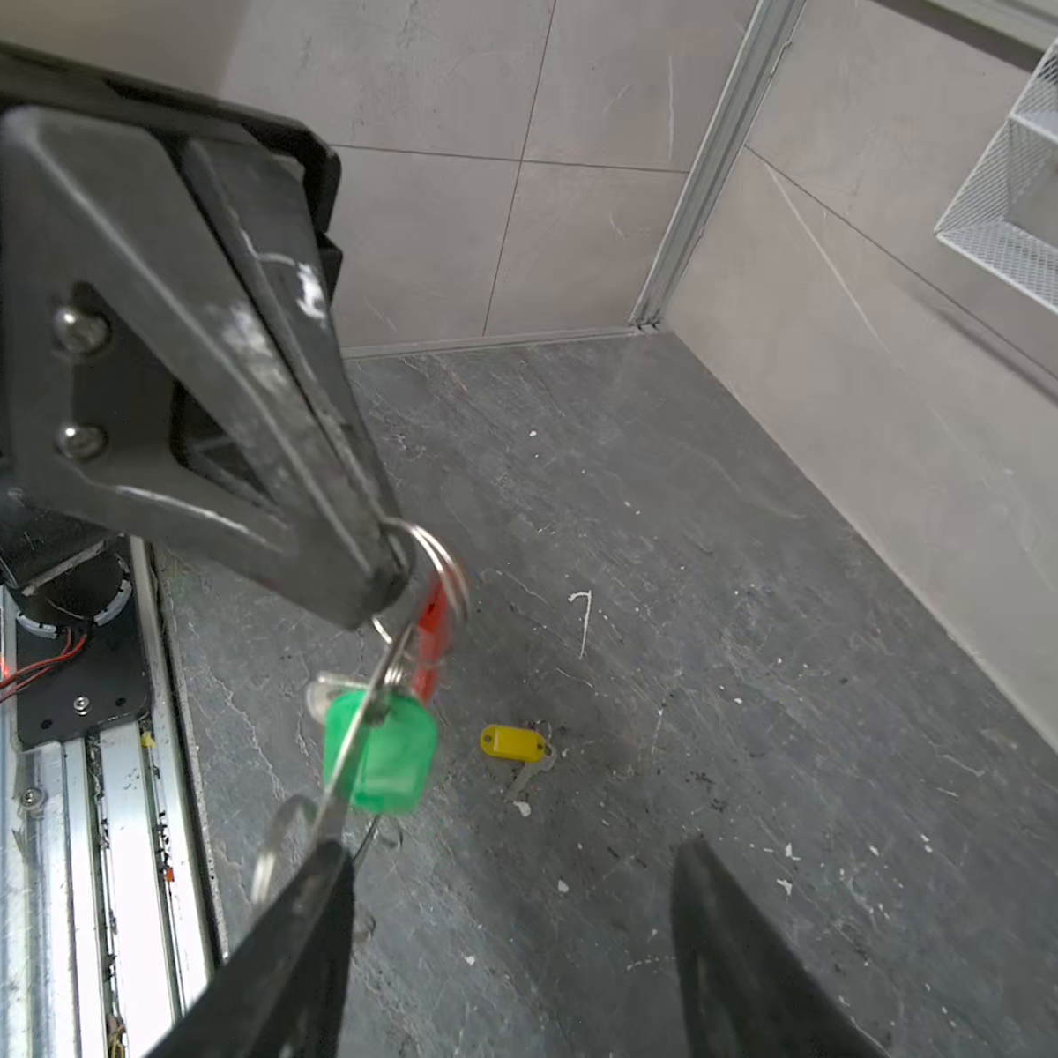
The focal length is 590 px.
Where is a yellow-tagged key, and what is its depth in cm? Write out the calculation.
Location: (514, 743)
Opposite edges: (480, 737), (547, 750)
Span in pixels = sqrt((547 - 480)^2 + (750 - 737)^2) = 68 px
Physical span ≈ 5.0 cm
Depth = focal length * physical span / span in pixels = 590 * 5.0 / 68 = 43.4 cm
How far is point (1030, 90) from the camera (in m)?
0.436
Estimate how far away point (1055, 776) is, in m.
0.551
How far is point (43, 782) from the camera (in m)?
0.359
